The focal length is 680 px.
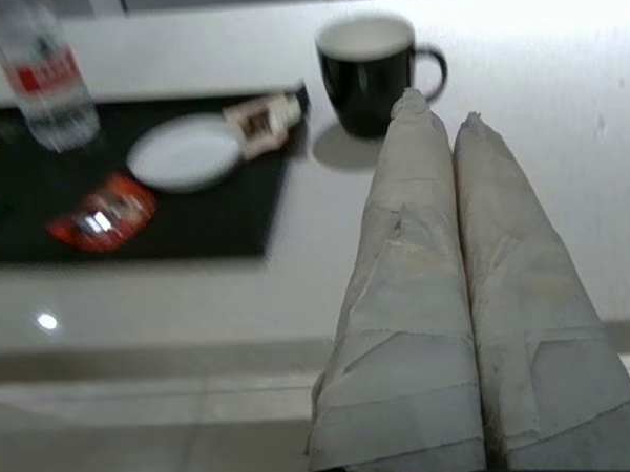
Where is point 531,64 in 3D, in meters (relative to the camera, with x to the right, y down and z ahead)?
(0.232, -0.185, 0.699)

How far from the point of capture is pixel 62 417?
152.7 cm

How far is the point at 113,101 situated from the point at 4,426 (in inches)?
41.78

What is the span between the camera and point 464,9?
0.82 metres

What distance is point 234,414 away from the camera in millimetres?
1463

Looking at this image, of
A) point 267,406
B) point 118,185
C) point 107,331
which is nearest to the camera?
point 107,331

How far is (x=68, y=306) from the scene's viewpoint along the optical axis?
0.53m

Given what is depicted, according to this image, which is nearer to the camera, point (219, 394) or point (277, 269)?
point (277, 269)

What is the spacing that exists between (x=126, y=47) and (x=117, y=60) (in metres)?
0.04

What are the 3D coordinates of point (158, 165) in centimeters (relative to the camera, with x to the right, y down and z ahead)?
(-14.1, -6.6, 63.0)

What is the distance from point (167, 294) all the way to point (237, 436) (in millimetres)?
972

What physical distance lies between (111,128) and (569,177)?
1.476ft

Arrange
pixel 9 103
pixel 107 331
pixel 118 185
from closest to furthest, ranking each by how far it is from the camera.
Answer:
pixel 107 331
pixel 118 185
pixel 9 103

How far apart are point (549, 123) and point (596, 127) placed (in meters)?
0.04

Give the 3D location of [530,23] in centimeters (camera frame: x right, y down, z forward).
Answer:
(25.6, -25.4, 77.1)

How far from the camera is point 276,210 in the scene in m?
0.58

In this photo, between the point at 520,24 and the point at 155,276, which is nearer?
the point at 155,276

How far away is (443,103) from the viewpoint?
0.66 metres

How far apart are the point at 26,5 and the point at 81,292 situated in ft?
0.90

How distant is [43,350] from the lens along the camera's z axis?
50.2 centimetres

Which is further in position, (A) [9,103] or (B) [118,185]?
(A) [9,103]

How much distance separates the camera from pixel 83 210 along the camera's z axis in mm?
600

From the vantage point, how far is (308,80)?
73.6 cm
